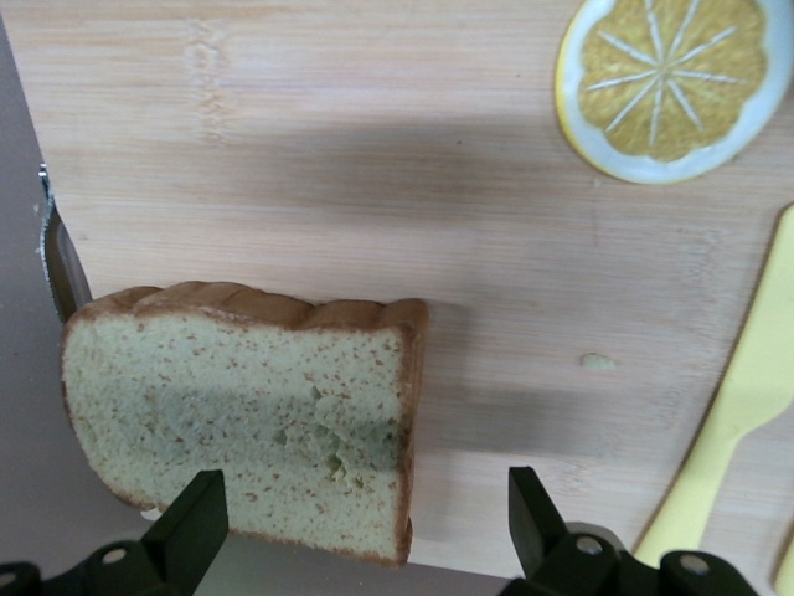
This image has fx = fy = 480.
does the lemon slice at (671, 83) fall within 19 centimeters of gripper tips yes
